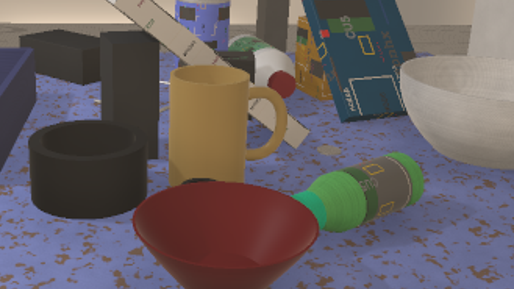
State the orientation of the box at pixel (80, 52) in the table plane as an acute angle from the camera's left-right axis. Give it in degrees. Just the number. 33
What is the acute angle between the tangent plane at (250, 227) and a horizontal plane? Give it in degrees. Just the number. 53
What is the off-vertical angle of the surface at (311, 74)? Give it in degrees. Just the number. 0
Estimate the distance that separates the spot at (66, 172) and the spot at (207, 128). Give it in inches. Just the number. 4.5
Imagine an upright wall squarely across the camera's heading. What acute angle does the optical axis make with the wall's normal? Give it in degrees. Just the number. 20
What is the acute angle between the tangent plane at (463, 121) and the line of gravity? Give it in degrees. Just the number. 17
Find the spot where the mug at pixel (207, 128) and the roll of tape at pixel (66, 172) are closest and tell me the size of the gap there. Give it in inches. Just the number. 0.8
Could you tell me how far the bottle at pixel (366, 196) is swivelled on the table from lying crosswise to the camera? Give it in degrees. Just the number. 42
